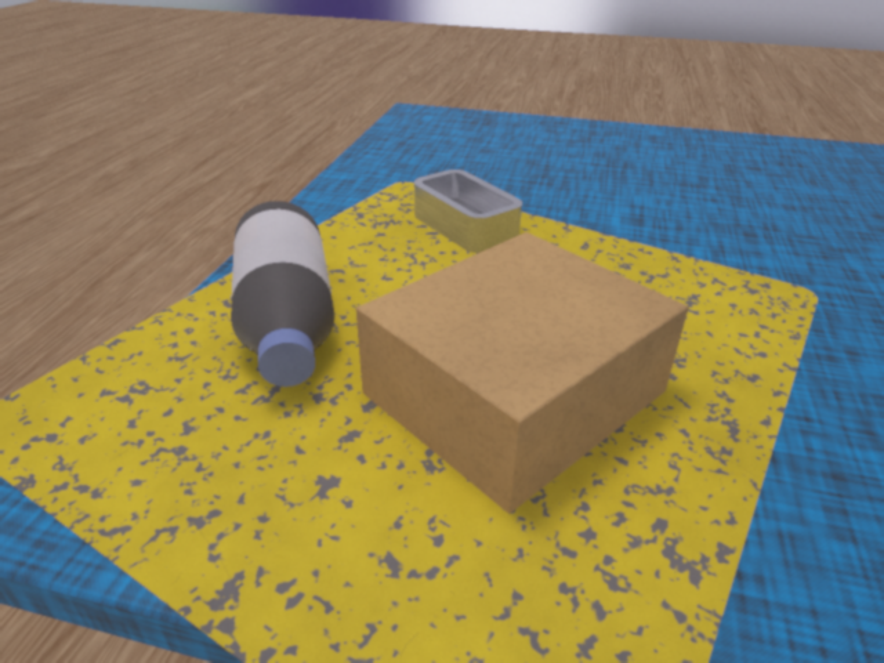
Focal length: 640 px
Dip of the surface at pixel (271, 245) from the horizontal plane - 4 deg
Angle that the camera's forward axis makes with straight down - 55 deg
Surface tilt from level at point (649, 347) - 90 deg
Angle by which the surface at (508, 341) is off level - 0 deg
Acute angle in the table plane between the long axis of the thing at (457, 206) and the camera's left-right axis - 54 deg
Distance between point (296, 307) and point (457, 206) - 20.1 centimetres
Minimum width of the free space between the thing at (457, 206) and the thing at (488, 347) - 8.5 centimetres
